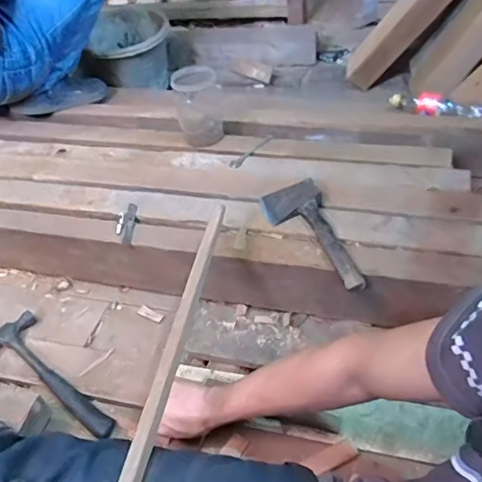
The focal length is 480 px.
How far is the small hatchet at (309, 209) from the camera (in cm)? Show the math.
Opposite edges: (296, 182), (350, 290)
Real size ≈ 20.7 cm
Size in the image = √((350 - 296)² + (290 - 182)²) = 121 px
Depth = focal length · real size / size in the image = 480 · 20.7 / 121 = 82.1 cm
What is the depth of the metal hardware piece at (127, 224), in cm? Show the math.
Opposite edges: (135, 204), (121, 243)
Real size ≈ 8.2 cm
Size in the image = √((135 - 121)² + (243 - 204)²) = 41 px
Depth = focal length · real size / size in the image = 480 · 8.2 / 41 = 96.0 cm
